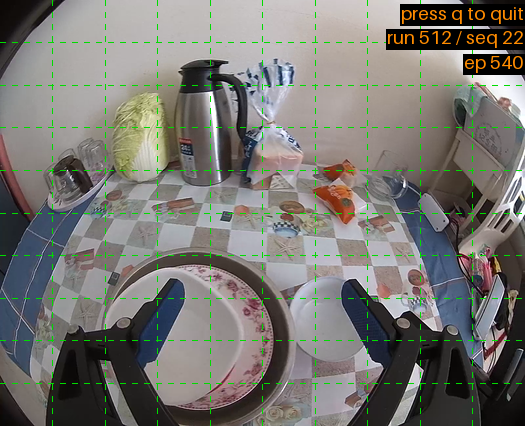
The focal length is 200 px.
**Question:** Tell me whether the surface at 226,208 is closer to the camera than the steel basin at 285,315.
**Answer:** no

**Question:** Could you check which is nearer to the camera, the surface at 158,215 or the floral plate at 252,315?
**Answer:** the floral plate at 252,315

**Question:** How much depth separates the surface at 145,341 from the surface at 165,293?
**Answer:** 0.031 m

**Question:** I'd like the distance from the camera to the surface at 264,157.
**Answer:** 0.364 m

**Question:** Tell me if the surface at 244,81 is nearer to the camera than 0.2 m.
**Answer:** no

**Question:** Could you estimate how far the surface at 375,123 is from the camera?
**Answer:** 0.441 m

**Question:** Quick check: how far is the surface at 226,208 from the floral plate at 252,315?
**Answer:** 0.229 m

